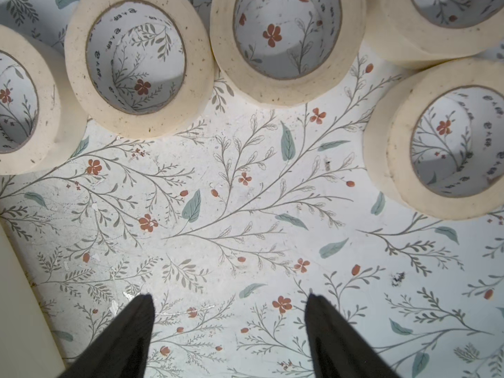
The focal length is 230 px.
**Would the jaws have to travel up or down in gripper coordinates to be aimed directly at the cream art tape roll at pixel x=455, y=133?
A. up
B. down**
A.

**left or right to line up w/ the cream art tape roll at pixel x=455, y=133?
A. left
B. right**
B.

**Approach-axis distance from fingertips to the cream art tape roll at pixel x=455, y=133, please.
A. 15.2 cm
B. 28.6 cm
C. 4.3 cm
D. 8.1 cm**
A.

